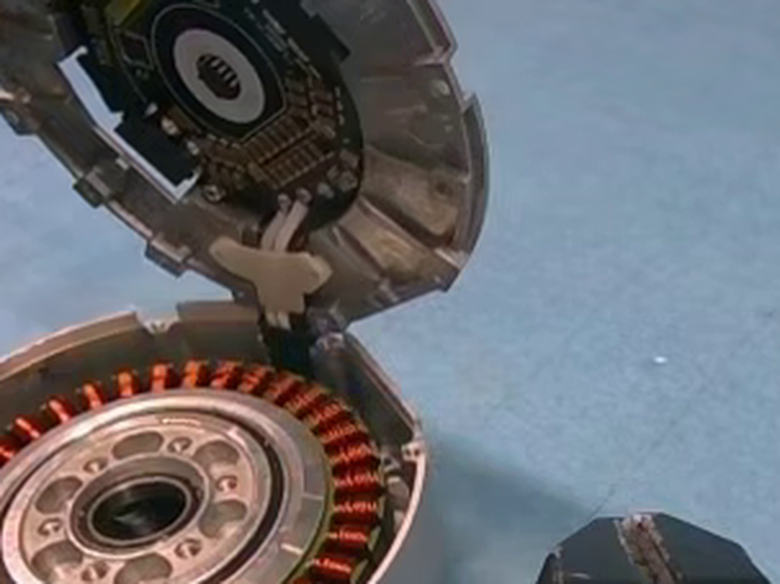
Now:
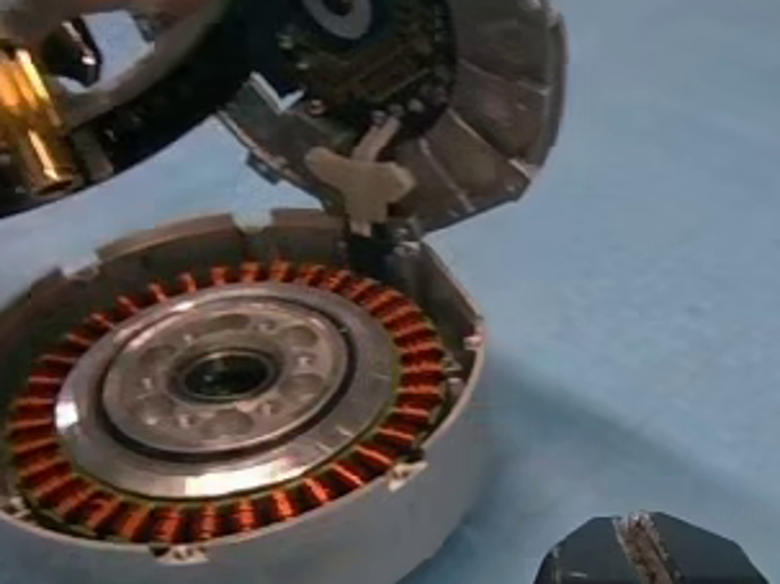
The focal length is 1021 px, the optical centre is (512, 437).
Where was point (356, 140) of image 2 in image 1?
[262, 226]
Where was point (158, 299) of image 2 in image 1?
[60, 420]
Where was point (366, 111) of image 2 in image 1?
[270, 196]
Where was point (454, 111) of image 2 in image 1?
[366, 198]
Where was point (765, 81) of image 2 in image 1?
[704, 94]
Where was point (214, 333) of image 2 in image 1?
[123, 458]
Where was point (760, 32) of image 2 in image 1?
[694, 39]
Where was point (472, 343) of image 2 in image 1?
[411, 451]
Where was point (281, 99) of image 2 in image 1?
[175, 186]
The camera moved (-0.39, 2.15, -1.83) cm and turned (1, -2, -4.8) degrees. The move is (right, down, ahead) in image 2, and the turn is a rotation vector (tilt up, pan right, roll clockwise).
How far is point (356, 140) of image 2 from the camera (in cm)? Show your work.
In image 1: (262, 226)
Lens distortion: small
Without the rotation = (262, 226) rotated by (-1, 2, 4.8) degrees = (318, 228)
Parallax in y = 228 - 140 = 88 px
Pixels from centre = 228 - 437 = -209 px
Depth = (focal length * move down - pixels from centre * move ahead) / parallax = (1021 * 2.15 - (-209) * (-1.83)) / 88 = (2195.15 - 382.47) / 88 = 1812.68 / 88 = 20.6 cm
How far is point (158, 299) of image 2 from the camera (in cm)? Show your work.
In image 1: (60, 420)
Lens distortion: small
Without the rotation = (60, 420) rotated by (-1, 2, 4.8) degrees = (104, 402)
Parallax in y = 402 - 299 = 103 px
Pixels from centre = 402 - 437 = -35 px
Depth = (focal length * move down - pixels from centre * move ahead) / parallax = (1021 * 2.15 - (-35) * (-1.83)) / 103 = (2195.15 - 64.05) / 103 = 2131.1 / 103 = 20.7 cm
